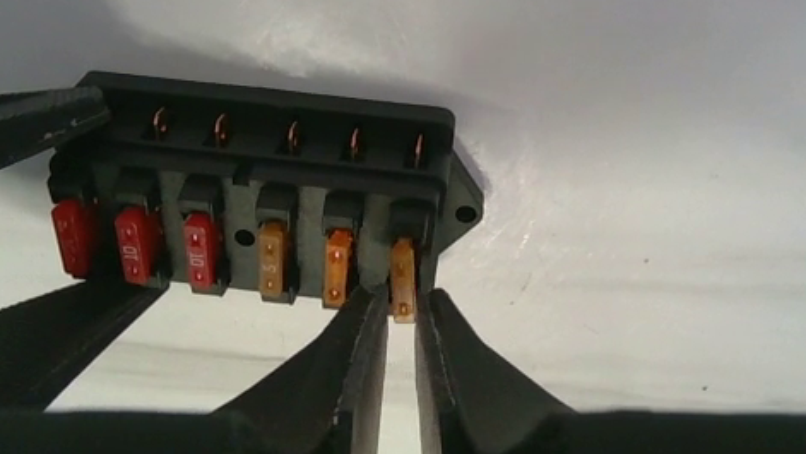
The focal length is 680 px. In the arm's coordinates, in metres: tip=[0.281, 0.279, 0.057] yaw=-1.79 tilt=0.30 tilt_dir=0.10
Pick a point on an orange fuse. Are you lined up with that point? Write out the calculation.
Orange fuse: pixel (403, 276)
Going straight down, the gripper lands at: (389, 285)
Error right in the picture ≈ 0.003 m
Error up in the picture ≈ 0.003 m
Picture right, in the arm's axes = (cos(yaw), sin(yaw)) = (cos(-1.79), sin(-1.79)) = (-0.217, -0.976)
Picture up, in the arm's axes = (-sin(yaw), cos(yaw)) = (0.976, -0.217)
Move = error right · picture right + error up · picture up = 0.003 · (-0.217, -0.976) + 0.003 · (0.976, -0.217) = (0.002, -0.004) m
Goal = tip + move = (0.281, 0.279) + (0.002, -0.004) = (0.283, 0.275) m
Distance to move = √(0.002² + (-0.004)²) = 0.004 m
Lined up (within 0.02 m)? 0.004 < 0.02, so yes
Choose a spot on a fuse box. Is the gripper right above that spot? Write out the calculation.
Fuse box: pixel (262, 146)
Going straight down, the gripper lands at: (389, 285)
Error right in the picture ≈ -0.030 m
Error up in the picture ≈ 0.026 m
Picture right, in the arm's axes = (cos(yaw), sin(yaw)) = (cos(-1.79), sin(-1.79)) = (-0.217, -0.976)
Picture up, in the arm's axes = (-sin(yaw), cos(yaw)) = (0.976, -0.217)
Move = error right · picture right + error up · picture up = -0.030 · (-0.217, -0.976) + 0.026 · (0.976, -0.217) = (0.032, 0.024) m
Goal = tip + move = (0.281, 0.279) + (0.032, 0.024) = (0.313, 0.303) m
Distance to move = √(0.032² + 0.024²) = 0.040 m
Lined up (within 0.02 m)? 0.040 ≥ 0.02, so no
